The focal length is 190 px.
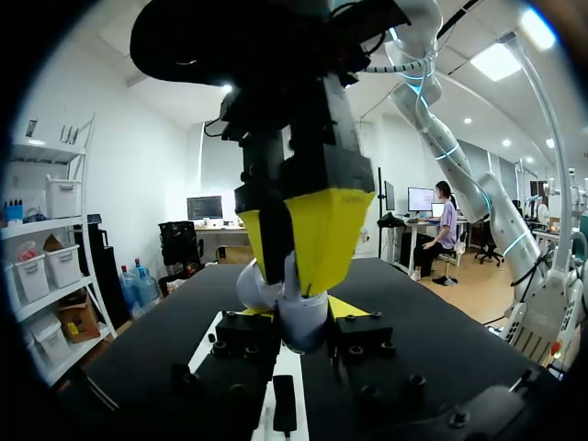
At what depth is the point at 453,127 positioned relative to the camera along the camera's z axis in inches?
99.90

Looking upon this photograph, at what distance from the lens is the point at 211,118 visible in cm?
262.7

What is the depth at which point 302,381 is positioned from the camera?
0.181m

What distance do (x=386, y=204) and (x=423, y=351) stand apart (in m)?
2.131

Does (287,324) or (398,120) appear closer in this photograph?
(287,324)

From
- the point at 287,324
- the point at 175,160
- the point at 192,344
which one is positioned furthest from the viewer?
the point at 175,160

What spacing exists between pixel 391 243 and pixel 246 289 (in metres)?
2.961

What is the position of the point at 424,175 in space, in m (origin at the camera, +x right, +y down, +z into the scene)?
(2.145, -0.859, 2.877)

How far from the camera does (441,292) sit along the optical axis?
1623 mm

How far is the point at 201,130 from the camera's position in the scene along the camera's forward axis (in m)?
2.730

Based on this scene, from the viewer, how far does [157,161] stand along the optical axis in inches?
79.24

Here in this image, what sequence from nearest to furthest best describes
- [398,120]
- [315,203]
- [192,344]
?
[315,203] < [192,344] < [398,120]

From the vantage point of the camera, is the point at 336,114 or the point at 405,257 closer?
the point at 336,114

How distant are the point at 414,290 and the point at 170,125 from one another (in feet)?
10.981

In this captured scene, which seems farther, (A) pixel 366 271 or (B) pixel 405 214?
(B) pixel 405 214

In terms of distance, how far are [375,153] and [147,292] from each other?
3624mm

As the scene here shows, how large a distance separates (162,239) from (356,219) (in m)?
2.252

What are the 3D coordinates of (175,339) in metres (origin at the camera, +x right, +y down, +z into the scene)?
(-0.223, 0.201, 0.237)

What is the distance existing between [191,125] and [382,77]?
308.1cm

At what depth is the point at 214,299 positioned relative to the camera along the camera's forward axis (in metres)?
0.413

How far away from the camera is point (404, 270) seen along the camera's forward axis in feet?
7.601

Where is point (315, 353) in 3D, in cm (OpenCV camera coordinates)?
(1.8, 19.0, 23.9)

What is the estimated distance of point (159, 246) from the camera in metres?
2.111
